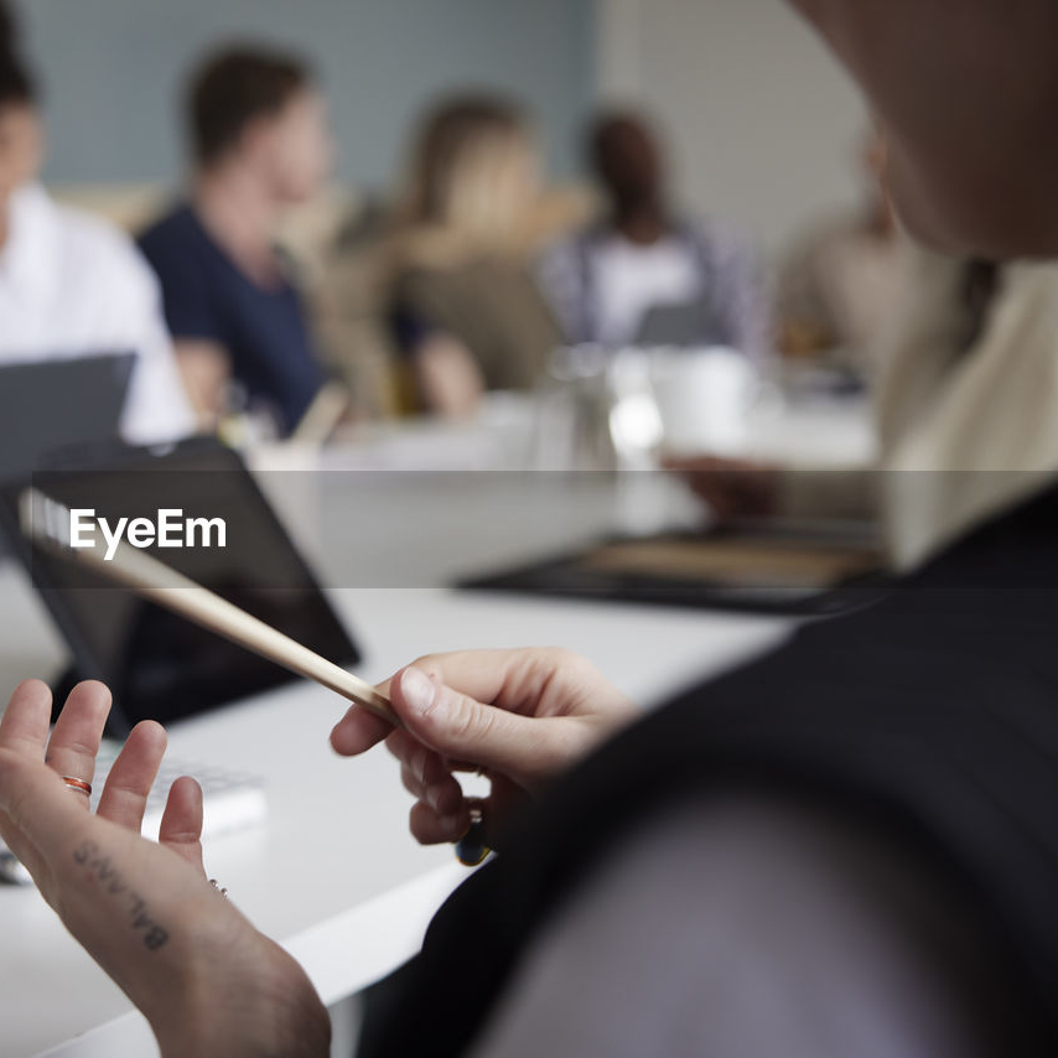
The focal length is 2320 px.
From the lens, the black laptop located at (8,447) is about 1.6 m away.
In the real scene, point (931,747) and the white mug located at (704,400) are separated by 1.2 m, point to point.
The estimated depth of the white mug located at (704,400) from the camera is 2.0 m.
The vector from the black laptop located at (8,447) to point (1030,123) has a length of 0.9 m.
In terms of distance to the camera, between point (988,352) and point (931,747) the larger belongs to point (988,352).
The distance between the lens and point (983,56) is 0.9 m.
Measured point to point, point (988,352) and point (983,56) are 0.8 m apart.
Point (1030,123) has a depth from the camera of 0.9 m.
